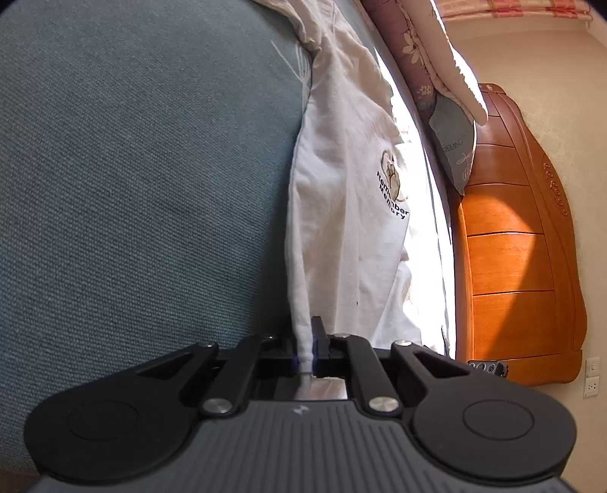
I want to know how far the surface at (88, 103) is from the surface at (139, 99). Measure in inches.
0.9 in
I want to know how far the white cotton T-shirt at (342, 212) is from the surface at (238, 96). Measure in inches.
3.5 in
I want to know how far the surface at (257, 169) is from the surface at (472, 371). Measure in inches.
5.1 in
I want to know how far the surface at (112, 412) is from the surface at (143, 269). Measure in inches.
2.1 in
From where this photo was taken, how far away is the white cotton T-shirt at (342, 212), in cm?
16.2 cm
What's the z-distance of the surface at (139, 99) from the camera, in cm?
8.4 cm
